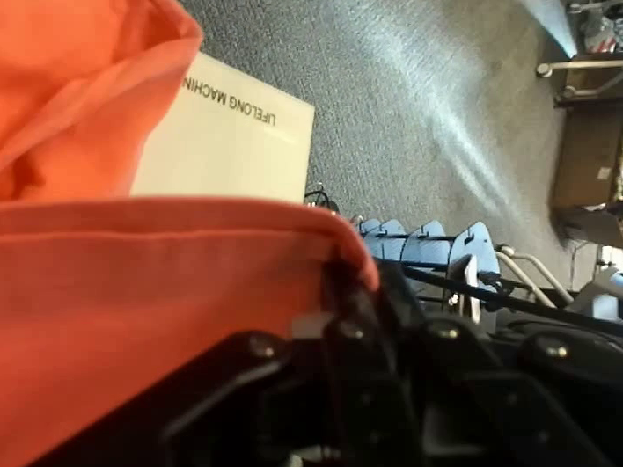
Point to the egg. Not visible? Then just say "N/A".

N/A

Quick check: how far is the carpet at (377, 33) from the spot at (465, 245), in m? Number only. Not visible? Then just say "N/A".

0.83

